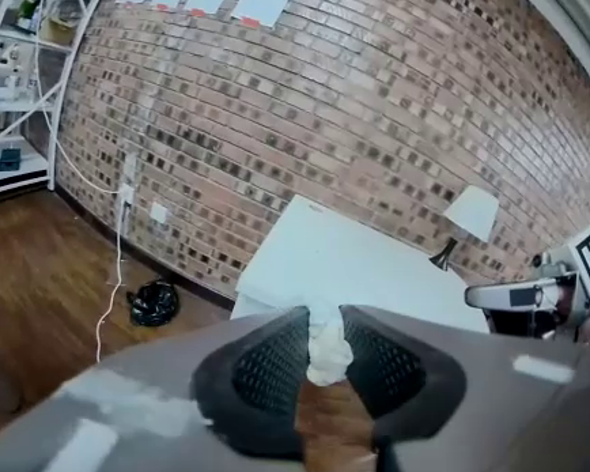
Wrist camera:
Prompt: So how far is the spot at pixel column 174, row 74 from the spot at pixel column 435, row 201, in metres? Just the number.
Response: 1.337

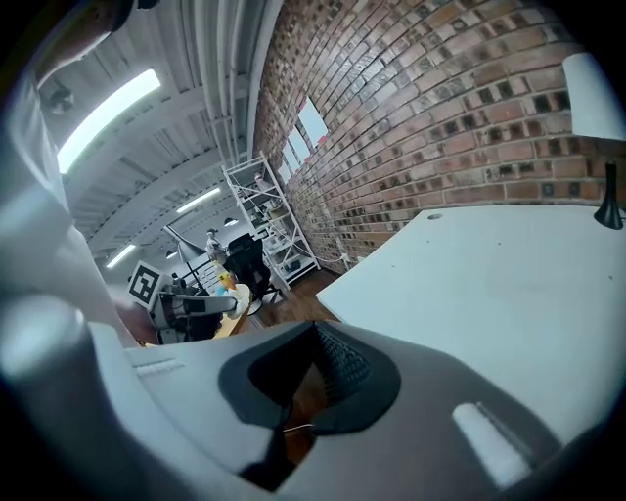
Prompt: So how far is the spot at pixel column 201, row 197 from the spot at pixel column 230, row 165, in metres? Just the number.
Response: 1.123

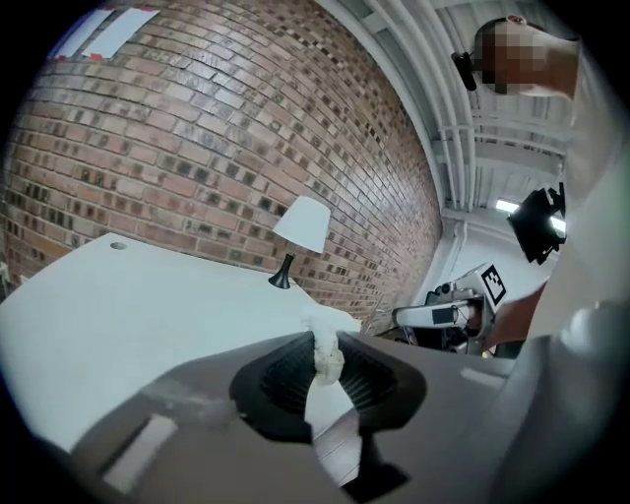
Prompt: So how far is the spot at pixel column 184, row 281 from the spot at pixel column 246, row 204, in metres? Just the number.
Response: 0.357

